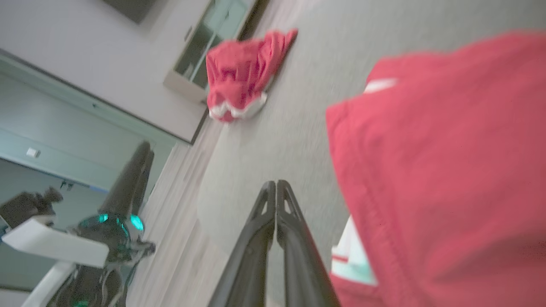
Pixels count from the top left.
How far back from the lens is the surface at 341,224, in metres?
0.170 metres

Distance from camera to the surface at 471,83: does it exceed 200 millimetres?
no

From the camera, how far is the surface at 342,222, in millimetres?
170 millimetres

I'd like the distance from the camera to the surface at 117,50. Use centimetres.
178.0 centimetres

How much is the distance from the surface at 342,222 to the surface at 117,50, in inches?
94.7 inches

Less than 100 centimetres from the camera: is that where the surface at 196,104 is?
no

